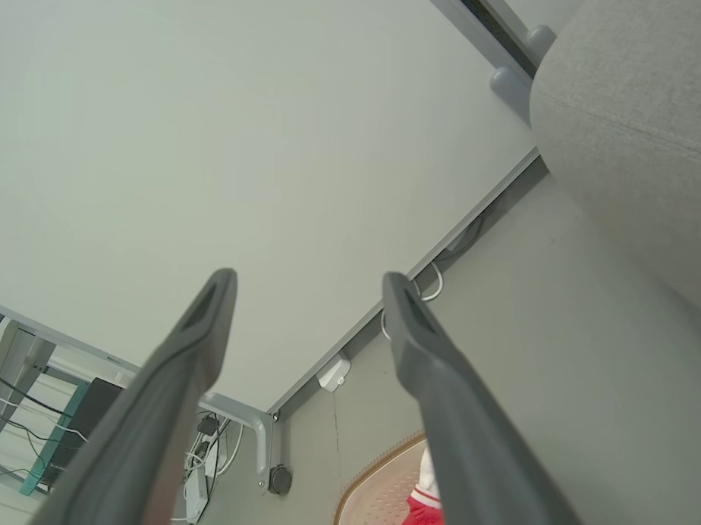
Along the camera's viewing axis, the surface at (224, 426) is 1342 mm out.
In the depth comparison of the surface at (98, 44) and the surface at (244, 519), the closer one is the surface at (98, 44).
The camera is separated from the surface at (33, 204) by 633 mm.
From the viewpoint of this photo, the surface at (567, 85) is 330 mm away.
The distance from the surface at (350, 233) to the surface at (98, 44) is 534 mm.
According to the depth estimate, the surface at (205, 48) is 554 mm from the camera.
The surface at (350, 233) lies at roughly 764 mm from the camera.
